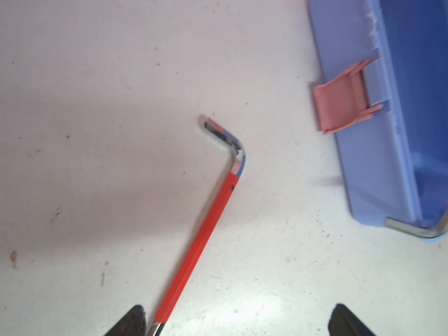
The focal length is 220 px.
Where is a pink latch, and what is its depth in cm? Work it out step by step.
Location: (340, 96)
Edge pixels: (339, 74), (358, 122)
Size in pixels = √((358 − 339)² + (122 − 74)²) = 52 px
True size ≈ 4.9 cm
Distance = focal length × true size / size in pixels = 220 × 4.9 / 52 = 20.7 cm
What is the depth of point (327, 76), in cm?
23.7
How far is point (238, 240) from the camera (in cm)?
20.7
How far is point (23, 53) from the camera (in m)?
0.158
